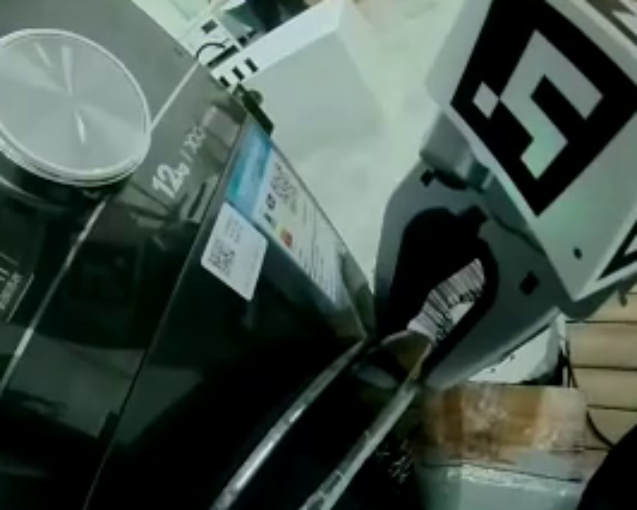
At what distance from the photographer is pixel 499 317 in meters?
0.17

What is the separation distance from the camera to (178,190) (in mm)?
152

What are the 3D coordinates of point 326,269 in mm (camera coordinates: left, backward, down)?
(-6, -249, 9)

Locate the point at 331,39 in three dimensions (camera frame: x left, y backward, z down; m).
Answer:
(-0.113, -1.833, -1.083)

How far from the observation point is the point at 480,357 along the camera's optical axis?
17.9 centimetres

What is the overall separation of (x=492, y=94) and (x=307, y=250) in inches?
5.42

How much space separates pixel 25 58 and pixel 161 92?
2.87 inches

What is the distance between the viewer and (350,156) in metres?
2.25

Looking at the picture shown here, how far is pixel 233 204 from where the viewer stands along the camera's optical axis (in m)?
0.18

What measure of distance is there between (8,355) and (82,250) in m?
0.04

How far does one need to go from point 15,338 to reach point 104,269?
4.0cm

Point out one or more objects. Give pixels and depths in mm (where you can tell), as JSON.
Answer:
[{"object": "door", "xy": [300, 432]}, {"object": "dial", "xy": [65, 106], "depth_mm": 101}]

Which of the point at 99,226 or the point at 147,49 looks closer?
the point at 99,226

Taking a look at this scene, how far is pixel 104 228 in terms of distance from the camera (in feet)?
0.38

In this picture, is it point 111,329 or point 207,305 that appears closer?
point 111,329

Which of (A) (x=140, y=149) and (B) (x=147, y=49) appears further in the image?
(B) (x=147, y=49)

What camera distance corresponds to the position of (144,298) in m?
0.12

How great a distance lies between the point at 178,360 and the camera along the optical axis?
0.13m
